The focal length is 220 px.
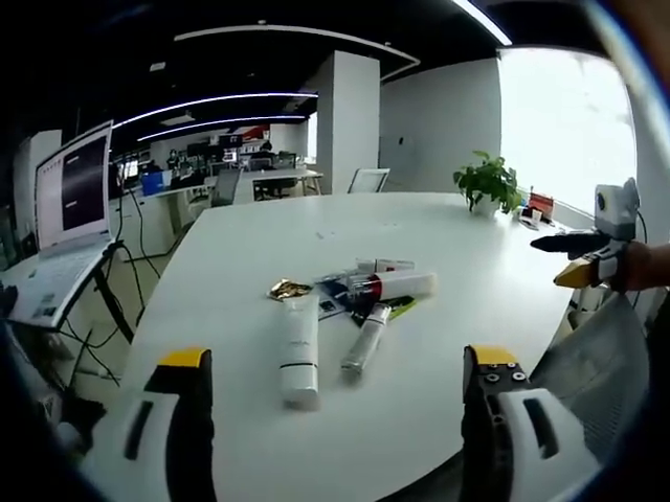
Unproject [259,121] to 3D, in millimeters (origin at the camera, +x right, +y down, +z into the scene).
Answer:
(-2271, -3642, 5213)

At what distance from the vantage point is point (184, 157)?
400.0cm

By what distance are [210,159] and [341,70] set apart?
360.3 cm

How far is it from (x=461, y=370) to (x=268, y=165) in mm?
3969

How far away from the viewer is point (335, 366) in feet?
0.81

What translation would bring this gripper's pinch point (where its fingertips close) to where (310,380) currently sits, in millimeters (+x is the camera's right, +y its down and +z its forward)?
(-27, 84, 75)

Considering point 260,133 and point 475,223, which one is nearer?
point 475,223

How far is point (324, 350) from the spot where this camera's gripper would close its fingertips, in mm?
169

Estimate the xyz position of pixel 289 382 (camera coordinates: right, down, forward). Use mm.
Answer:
(-52, 138, 197)

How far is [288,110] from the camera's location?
5374mm

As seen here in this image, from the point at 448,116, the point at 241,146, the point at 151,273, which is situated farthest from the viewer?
the point at 241,146

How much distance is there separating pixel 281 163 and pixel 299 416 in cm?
411.6

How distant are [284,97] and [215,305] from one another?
20.765ft

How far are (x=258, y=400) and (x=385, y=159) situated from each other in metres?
4.14

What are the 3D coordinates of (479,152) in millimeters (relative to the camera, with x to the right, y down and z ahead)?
(767, -534, 937)

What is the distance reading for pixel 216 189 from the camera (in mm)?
1924

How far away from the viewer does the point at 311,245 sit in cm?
58.6

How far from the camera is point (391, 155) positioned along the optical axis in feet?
11.88

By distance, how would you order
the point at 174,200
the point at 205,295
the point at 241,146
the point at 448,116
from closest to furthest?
the point at 205,295, the point at 174,200, the point at 448,116, the point at 241,146

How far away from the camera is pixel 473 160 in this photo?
225.7 cm

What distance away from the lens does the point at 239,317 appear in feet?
1.05

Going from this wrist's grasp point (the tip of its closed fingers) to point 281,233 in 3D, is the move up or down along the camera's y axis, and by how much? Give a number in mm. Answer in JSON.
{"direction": "up", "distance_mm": 100}

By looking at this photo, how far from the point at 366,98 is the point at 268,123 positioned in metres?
4.04

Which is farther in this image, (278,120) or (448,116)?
(278,120)

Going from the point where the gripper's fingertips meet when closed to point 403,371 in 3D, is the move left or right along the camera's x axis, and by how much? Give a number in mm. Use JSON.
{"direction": "right", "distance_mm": 82}

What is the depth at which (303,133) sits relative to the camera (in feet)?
18.52
